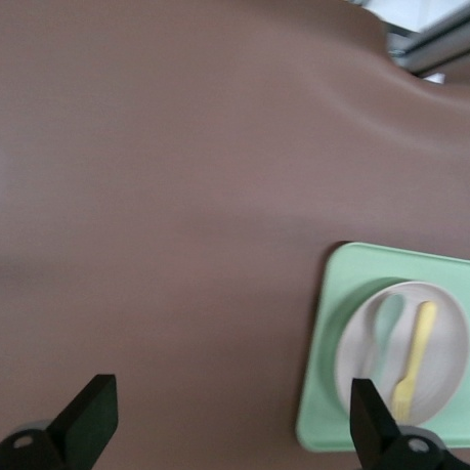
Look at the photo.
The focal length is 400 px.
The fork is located 41.1 centimeters from the end effector's fingertips.
